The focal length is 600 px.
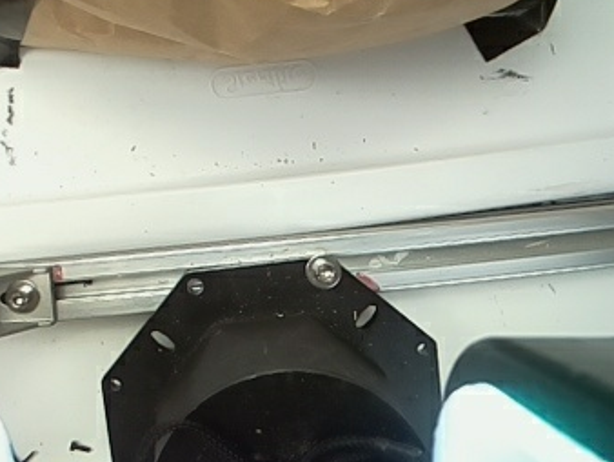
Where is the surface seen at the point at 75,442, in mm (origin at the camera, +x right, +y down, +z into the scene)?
(-114, 107, 291)

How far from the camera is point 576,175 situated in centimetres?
30.7

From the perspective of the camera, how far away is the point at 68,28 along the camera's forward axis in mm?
218

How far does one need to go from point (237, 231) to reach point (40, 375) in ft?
0.40

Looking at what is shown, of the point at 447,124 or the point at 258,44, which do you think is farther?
the point at 447,124

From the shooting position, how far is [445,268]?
30.4cm

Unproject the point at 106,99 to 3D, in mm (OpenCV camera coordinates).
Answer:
(-93, -61, 268)

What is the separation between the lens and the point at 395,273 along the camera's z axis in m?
0.30

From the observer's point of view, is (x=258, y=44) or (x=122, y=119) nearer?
(x=258, y=44)

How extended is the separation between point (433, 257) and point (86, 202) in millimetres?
168

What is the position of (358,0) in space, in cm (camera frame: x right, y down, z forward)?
(1.4, -5.9, 15.4)

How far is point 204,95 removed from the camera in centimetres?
27.6

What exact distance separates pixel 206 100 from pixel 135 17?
0.11 m

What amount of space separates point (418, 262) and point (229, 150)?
105 mm

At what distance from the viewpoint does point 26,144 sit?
0.865 ft

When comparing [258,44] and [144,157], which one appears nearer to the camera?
[258,44]

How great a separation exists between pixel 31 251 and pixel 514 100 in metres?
0.24

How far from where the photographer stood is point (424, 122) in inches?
11.57

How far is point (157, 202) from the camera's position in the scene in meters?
0.28

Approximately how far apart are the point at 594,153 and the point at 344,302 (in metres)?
0.14

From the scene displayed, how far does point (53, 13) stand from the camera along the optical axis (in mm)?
206
